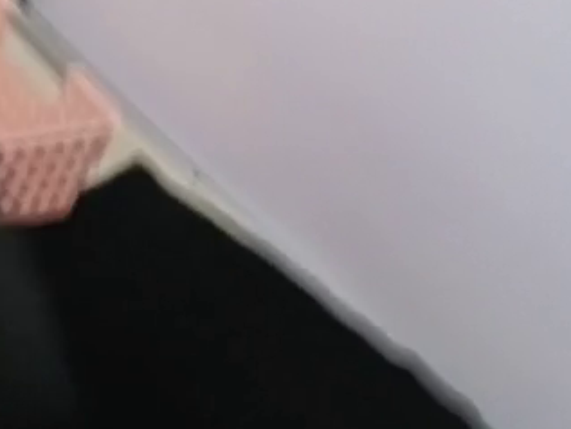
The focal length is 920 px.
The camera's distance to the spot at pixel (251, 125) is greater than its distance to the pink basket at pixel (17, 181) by 179 millimeters.
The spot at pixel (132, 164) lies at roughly 695 millimeters from the camera.
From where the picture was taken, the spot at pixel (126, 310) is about 564 millimeters away.
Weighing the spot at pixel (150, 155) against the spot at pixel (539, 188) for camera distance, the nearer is the spot at pixel (539, 188).
